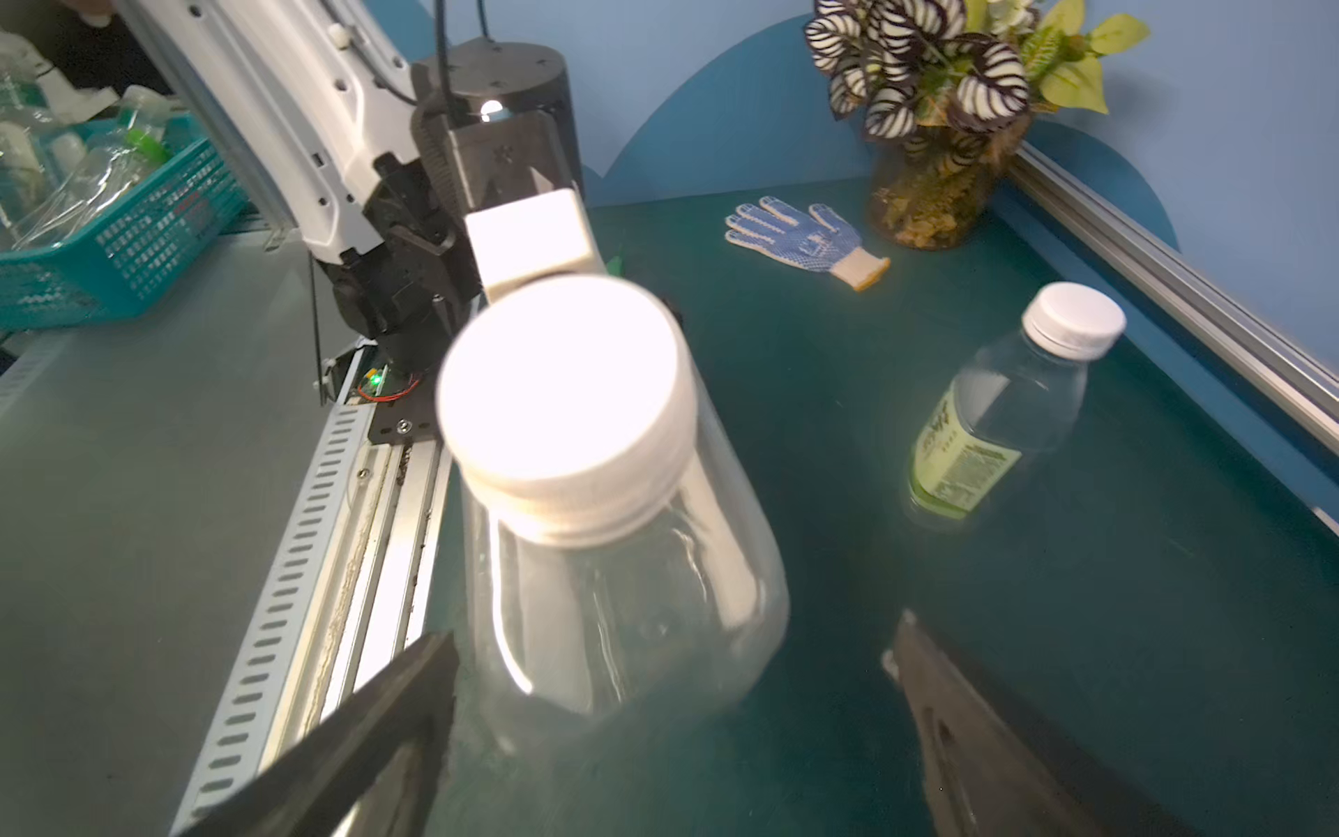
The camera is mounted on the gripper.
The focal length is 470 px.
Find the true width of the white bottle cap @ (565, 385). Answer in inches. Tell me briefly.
roughly 1.4 in
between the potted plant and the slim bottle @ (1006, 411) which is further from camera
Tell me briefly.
I'd go with the potted plant.
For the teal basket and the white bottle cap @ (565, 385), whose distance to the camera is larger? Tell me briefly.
It would be the teal basket.
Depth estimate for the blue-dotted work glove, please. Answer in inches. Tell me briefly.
Approximately 25.3 in.
